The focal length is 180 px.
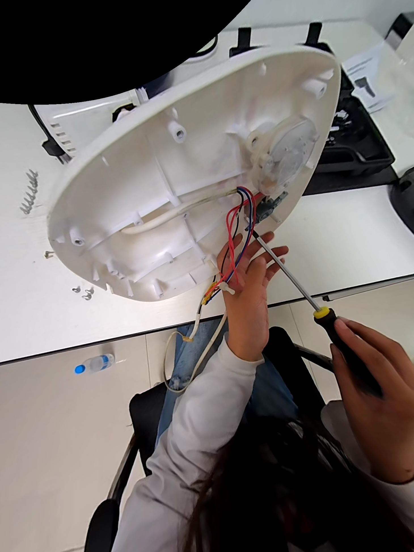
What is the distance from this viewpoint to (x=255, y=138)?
120 millimetres

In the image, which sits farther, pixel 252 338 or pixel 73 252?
pixel 252 338

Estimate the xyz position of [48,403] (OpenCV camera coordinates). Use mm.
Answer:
(-1037, 837, 1166)

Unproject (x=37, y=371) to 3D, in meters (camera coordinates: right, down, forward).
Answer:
(-1.101, 0.621, 1.159)

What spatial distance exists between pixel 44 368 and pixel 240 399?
159.2cm

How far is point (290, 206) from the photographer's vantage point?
222 millimetres

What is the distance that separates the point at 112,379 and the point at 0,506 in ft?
2.611

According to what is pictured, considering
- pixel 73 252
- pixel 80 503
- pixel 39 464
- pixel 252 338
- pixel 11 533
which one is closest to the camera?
pixel 73 252

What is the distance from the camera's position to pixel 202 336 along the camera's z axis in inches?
12.61

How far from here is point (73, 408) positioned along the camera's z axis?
129.7cm

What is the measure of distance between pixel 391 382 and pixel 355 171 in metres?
0.306

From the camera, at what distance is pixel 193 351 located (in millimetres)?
325

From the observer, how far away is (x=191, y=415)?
219 mm

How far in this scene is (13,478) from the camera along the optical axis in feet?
2.954

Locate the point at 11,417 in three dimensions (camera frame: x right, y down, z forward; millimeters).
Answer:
(-1040, 751, 948)

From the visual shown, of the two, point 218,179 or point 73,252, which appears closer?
point 73,252

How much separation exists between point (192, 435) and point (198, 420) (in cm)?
1.8

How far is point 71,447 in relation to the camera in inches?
47.34

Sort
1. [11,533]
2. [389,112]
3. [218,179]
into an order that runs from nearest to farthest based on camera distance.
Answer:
[218,179] → [389,112] → [11,533]

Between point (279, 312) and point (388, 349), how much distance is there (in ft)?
2.899

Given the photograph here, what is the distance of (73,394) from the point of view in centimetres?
132.9

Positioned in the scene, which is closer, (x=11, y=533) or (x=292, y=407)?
(x=292, y=407)

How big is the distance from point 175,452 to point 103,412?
67.97 inches
